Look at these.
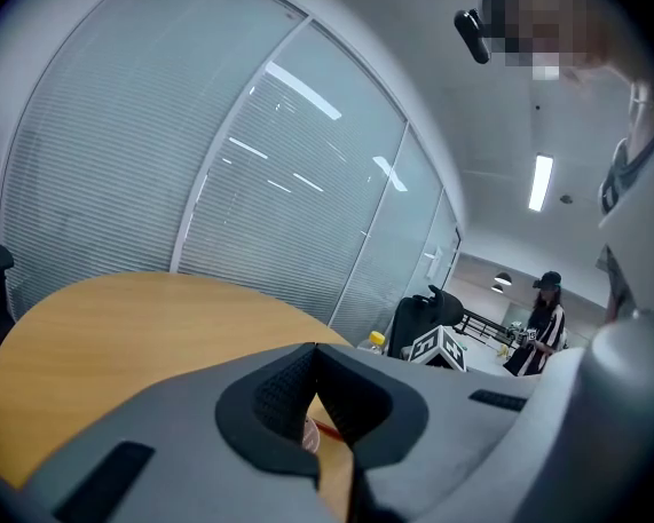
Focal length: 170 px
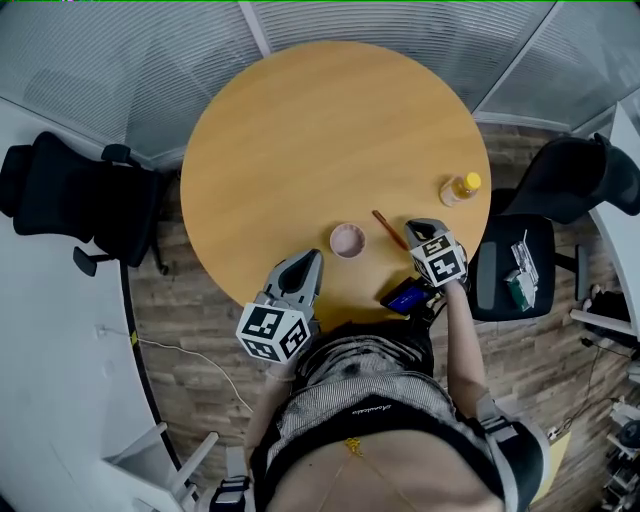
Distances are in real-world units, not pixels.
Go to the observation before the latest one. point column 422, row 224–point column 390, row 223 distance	0.63 metres.
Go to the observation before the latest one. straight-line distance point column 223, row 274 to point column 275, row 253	0.29 metres.
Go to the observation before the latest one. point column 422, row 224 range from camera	1.76 metres.
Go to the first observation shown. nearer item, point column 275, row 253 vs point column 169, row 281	Point column 169, row 281.
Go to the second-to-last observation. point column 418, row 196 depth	1.57 metres.
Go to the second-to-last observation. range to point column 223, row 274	0.77 metres.
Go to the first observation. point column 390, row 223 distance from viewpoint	1.40 metres.
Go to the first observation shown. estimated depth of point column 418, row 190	1.54 metres.
